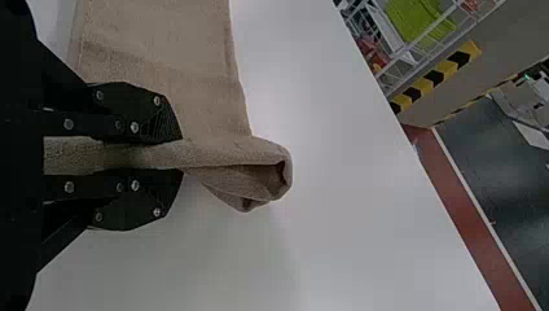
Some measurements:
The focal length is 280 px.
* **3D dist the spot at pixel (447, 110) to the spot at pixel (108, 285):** 2899 mm.
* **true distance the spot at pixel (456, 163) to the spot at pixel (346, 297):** 3100 mm.
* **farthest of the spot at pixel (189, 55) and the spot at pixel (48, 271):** The spot at pixel (189, 55).
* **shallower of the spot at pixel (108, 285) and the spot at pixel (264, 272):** The spot at pixel (108, 285).
